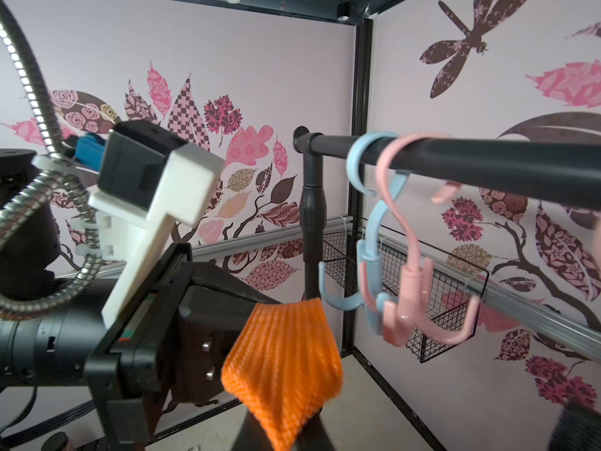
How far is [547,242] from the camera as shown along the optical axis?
0.439 m

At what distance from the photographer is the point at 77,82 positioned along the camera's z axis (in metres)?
0.430

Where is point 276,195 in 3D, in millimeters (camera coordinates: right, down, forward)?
(-69, -77, 681)

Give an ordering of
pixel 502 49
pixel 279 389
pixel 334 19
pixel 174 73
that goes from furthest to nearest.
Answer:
pixel 334 19, pixel 174 73, pixel 502 49, pixel 279 389

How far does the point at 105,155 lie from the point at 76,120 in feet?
1.654

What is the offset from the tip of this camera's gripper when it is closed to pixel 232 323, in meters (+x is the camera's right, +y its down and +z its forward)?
(-0.033, 0.004, 0.046)

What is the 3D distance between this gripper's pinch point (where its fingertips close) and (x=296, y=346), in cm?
0.8

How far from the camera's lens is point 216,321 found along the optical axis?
13.9 centimetres

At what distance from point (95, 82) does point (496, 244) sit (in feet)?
2.648

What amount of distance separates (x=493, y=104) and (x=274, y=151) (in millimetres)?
447

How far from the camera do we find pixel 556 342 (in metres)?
0.461

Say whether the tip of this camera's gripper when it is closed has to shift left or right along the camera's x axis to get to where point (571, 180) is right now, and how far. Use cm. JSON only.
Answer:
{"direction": "right", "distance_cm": 10.2}

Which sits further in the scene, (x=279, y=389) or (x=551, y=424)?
(x=551, y=424)

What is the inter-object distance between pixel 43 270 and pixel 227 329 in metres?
0.108

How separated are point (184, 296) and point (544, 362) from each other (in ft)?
2.049

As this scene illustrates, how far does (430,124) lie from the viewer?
56.5 cm

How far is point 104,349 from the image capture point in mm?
109

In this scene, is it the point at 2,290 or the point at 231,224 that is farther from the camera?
the point at 231,224

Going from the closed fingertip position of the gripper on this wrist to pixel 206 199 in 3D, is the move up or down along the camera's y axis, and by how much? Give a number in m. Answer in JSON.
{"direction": "up", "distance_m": 0.059}

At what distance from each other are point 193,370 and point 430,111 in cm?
61.9

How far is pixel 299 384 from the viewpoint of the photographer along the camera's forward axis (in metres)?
0.076

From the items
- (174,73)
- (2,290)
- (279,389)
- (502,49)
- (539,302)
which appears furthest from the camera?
(174,73)

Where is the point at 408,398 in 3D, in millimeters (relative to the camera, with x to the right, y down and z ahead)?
(307, 461, 763)

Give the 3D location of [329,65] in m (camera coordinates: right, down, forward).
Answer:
(0.074, -0.390, 0.655)

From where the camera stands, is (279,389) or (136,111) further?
(136,111)

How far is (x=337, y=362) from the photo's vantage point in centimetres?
9.6

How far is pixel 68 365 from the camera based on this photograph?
0.434 ft
